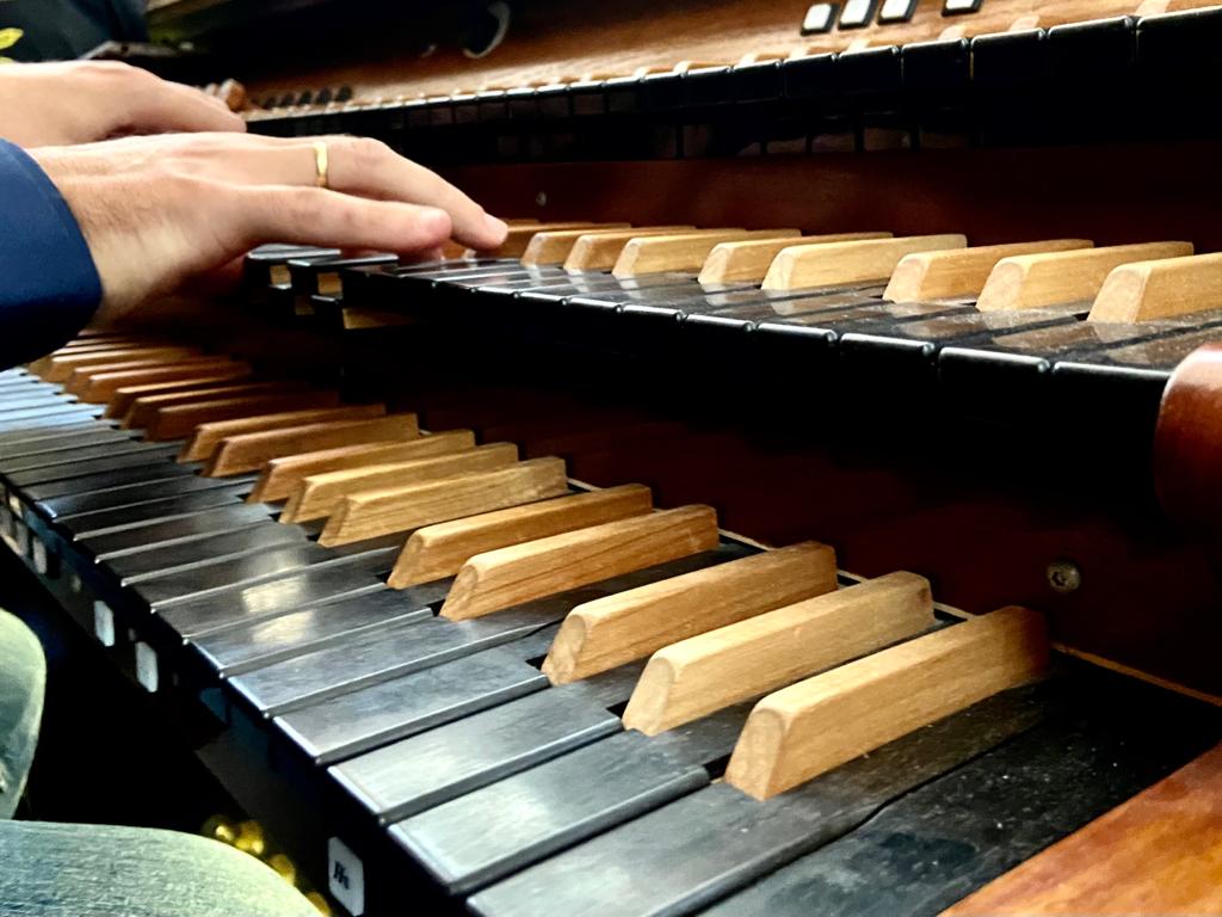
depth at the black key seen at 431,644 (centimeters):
42.2
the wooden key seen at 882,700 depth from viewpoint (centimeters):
38.3
